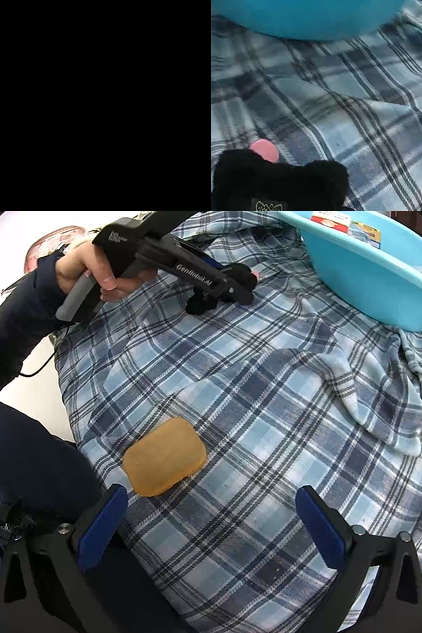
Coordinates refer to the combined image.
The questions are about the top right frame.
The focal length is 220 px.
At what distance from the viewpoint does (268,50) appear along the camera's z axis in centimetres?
16.7

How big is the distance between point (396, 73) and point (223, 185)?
0.514 ft

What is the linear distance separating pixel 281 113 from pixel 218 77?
0.052 metres

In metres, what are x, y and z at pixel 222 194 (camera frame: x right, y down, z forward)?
(-0.041, 0.040, 0.086)

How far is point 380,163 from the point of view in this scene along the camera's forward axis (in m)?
0.132

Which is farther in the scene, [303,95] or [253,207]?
[303,95]

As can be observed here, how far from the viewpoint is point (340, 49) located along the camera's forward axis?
0.594 ft

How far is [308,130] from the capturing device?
0.434ft

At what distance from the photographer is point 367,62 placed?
0.587 ft

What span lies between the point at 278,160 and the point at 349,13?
0.097 meters

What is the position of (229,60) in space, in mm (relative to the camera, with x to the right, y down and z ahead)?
(-63, -34, 152)

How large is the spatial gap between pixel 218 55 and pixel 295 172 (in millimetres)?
111

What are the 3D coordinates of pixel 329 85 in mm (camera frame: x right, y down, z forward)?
(10, -15, 163)

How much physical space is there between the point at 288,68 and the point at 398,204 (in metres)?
0.120

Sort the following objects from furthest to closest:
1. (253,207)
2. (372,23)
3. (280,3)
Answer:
1. (372,23)
2. (280,3)
3. (253,207)

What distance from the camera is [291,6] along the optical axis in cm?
11.6

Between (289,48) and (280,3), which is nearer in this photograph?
(280,3)

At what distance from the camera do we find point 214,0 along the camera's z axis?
12.9 cm

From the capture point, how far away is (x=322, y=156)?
0.126 metres

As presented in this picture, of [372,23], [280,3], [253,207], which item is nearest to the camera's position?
[253,207]

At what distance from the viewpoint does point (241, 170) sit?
0.089 metres

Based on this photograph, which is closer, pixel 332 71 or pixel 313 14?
pixel 313 14

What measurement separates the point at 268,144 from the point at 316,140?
0.098 feet
